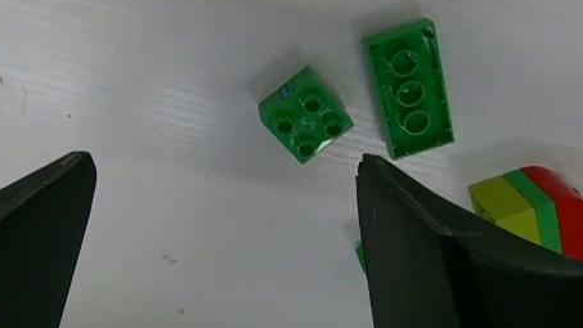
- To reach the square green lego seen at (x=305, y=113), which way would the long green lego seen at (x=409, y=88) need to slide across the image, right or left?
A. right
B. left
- B. left
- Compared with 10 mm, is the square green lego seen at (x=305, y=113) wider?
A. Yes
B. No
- A. Yes
